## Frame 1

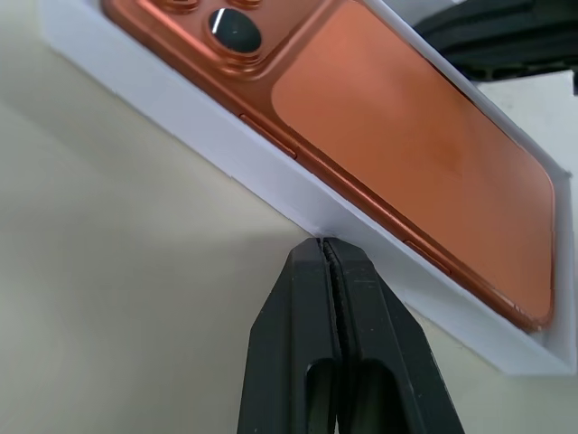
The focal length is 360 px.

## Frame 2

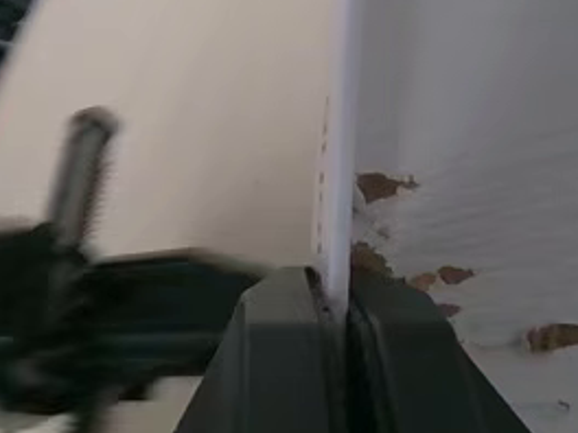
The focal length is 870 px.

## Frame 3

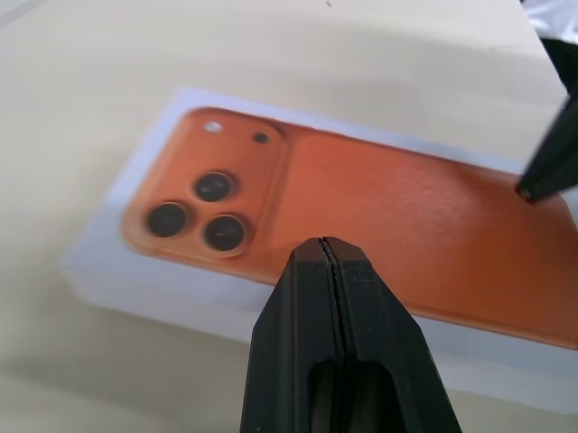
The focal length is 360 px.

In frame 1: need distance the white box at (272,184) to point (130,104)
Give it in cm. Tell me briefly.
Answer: roughly 4.2 cm
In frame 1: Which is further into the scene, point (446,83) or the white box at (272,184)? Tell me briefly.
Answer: Point (446,83) is the farther one.
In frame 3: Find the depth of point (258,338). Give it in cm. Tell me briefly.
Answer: The depth is 6.5 cm.
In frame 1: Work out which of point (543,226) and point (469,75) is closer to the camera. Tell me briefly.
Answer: Going with point (543,226).
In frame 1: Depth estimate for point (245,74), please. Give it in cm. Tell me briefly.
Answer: Looks like 8.4 cm.
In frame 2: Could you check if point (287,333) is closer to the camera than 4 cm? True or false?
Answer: false
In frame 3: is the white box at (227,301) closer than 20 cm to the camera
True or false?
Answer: true
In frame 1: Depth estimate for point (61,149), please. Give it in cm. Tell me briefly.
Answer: Estimated at 8.4 cm.
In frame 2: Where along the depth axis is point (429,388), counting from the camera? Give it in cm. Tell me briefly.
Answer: Estimated at 7.0 cm.
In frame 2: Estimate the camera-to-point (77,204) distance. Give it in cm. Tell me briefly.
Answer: The camera is 24.5 cm from point (77,204).
